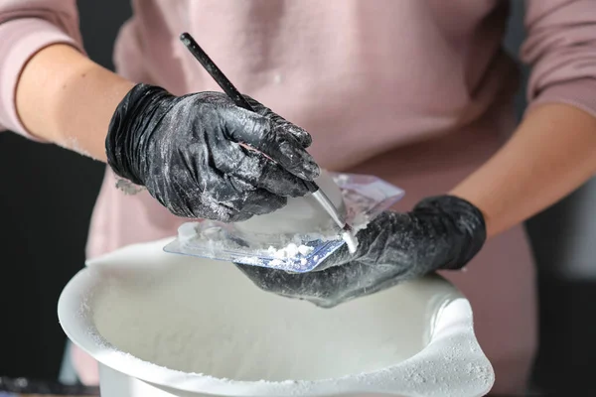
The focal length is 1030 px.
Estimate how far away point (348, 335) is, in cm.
84.3
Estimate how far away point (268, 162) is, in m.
0.66
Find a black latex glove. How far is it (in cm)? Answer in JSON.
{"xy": [385, 253], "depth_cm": 75.9}
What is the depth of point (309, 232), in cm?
73.0
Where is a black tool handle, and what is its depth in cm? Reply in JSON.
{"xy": [223, 81], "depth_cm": 65.6}
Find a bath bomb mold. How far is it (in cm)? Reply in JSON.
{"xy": [291, 227], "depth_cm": 72.7}
